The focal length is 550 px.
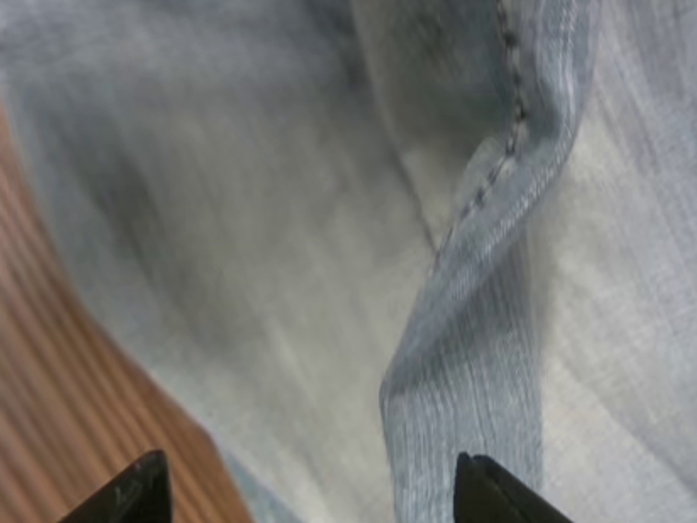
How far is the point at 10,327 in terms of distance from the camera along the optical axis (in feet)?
0.597

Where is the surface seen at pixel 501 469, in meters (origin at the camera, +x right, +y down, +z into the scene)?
(0.023, 0.032, 0.083)

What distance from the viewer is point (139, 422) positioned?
179 mm

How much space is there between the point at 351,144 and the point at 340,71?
0.028 meters

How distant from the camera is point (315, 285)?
0.636ft

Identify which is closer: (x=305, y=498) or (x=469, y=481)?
(x=469, y=481)

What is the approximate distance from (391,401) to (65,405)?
0.111 meters

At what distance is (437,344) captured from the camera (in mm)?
194

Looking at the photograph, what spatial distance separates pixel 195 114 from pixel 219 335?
0.081m

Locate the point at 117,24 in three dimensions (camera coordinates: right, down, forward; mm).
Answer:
(-83, -85, 195)

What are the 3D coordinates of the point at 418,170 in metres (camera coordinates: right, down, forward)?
(0.026, -0.034, 0.207)

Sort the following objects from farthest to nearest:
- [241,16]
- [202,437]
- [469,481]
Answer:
1. [241,16]
2. [202,437]
3. [469,481]

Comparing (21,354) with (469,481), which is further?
(21,354)

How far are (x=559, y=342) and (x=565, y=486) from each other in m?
0.050

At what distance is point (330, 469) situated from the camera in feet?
0.601

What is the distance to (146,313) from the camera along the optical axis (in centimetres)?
18.7

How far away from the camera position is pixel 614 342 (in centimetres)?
20.5

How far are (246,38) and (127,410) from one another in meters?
0.138

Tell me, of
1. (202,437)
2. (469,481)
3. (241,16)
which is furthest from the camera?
(241,16)

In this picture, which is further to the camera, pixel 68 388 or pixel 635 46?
pixel 635 46

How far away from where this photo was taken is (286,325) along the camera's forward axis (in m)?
0.191

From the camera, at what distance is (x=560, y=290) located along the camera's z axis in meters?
0.206

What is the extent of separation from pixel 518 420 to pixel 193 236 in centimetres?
13.2
